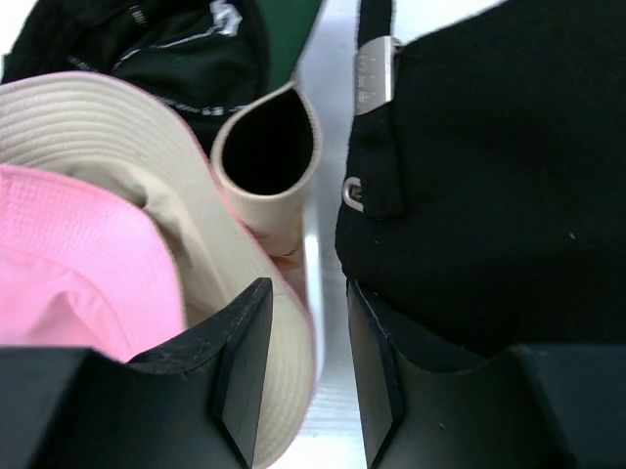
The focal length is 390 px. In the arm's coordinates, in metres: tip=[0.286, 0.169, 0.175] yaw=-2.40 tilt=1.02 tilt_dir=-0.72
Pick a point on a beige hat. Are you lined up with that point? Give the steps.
Beige hat: at (90, 127)
Going straight down, the gripper lands at: (342, 285)
Error right in the picture ≈ -0.172 m
Error up in the picture ≈ 0.111 m
Picture right, in the arm's axes = (cos(yaw), sin(yaw)) = (cos(-2.40), sin(-2.40)) = (-0.737, -0.675)
Picture up, in the arm's axes = (-sin(yaw), cos(yaw)) = (0.675, -0.737)
Move = error right · picture right + error up · picture up = -0.172 · (-0.737, -0.675) + 0.111 · (0.675, -0.737) = (0.202, 0.034) m
Target = tip + move = (0.286, 0.169) + (0.202, 0.034) = (0.488, 0.203) m
Length of the move = √(0.202² + 0.034²) = 0.205 m
Lined up (within 0.02 m)? 0.205 ≥ 0.02, so no
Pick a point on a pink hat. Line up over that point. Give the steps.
Pink hat: at (90, 278)
Going straight down, the gripper lands at: (342, 285)
Error right in the picture ≈ -0.165 m
Error up in the picture ≈ 0.003 m
Picture right, in the arm's axes = (cos(yaw), sin(yaw)) = (cos(-2.40), sin(-2.40)) = (-0.737, -0.675)
Picture up, in the arm's axes = (-sin(yaw), cos(yaw)) = (0.675, -0.737)
Move = error right · picture right + error up · picture up = -0.165 · (-0.737, -0.675) + 0.003 · (0.675, -0.737) = (0.124, 0.109) m
Target = tip + move = (0.286, 0.169) + (0.124, 0.109) = (0.410, 0.278) m
Length of the move = √(0.124² + 0.109²) = 0.165 m
Lined up before the move (within 0.02 m)? 0.165 ≥ 0.02, so no
